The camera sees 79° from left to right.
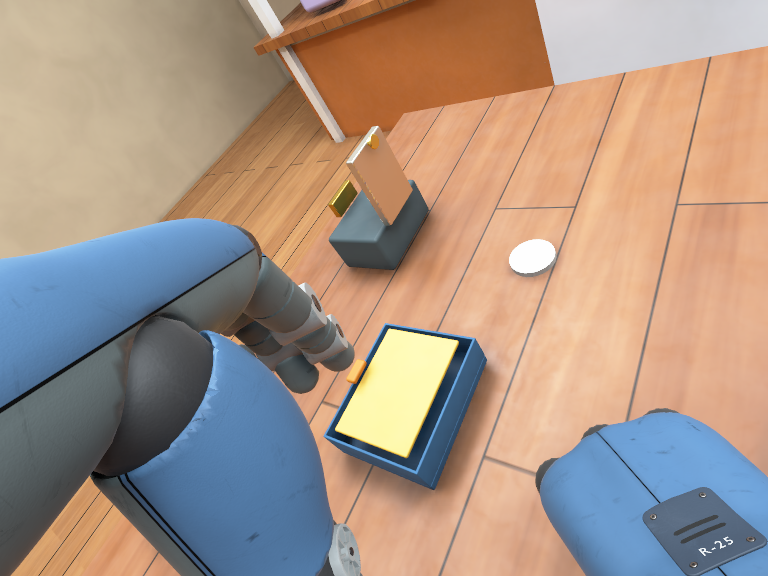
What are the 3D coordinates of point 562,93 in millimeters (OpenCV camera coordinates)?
(323, -352, 840)

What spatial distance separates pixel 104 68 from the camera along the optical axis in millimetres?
3209

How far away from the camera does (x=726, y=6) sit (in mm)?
808

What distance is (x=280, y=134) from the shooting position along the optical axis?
3607 mm

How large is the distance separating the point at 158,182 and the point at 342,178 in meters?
1.743

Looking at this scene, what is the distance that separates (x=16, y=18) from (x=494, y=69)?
2.885m

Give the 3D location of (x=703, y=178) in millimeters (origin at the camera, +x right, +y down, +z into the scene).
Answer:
(398, -136, 579)

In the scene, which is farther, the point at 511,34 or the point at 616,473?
the point at 511,34

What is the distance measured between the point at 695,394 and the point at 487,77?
6.936 ft

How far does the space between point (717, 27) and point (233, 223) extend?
8.613 feet

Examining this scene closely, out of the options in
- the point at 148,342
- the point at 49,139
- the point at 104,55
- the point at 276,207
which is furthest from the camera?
the point at 104,55

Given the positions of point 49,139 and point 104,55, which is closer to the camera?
point 49,139

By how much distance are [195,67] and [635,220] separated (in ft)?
13.070

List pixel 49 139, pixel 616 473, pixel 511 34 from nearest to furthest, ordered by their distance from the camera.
pixel 616 473
pixel 511 34
pixel 49 139

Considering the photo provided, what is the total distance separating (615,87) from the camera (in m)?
0.780

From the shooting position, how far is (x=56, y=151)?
3033 mm

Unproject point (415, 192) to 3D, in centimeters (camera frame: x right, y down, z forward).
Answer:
(5.1, -15.5, 75.4)

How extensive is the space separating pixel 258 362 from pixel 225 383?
0.016 m

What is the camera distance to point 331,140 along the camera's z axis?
308.5cm

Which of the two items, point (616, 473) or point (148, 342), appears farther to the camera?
point (616, 473)

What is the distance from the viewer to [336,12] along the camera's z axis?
89.42 inches

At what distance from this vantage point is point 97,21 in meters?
3.152

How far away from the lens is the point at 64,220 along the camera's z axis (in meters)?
3.100
